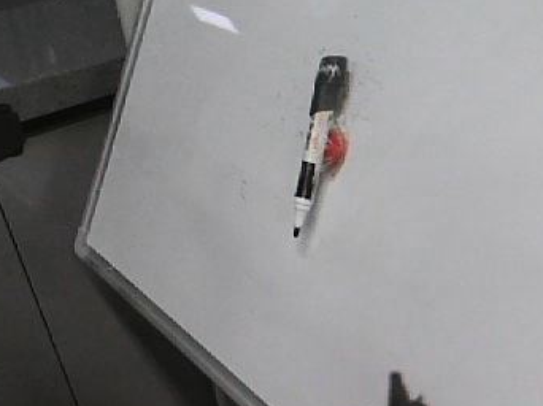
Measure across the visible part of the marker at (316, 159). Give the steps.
Real size ≈ 12.8 cm
Edge pixels: (305, 219), (336, 56)
Apparent size = √((336 − 305)² + (219 − 56)²) = 166 px
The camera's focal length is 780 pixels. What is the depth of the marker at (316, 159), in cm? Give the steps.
Depth = focal length × real size / apparent size = 780 × 12.8 / 166 = 60.1 cm
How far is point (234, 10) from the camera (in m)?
0.723
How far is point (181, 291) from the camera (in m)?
0.758
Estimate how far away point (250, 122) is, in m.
0.696
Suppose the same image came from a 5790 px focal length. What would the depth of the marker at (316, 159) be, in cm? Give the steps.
Depth = focal length × real size / apparent size = 5790 × 12.8 / 166 = 446.5 cm
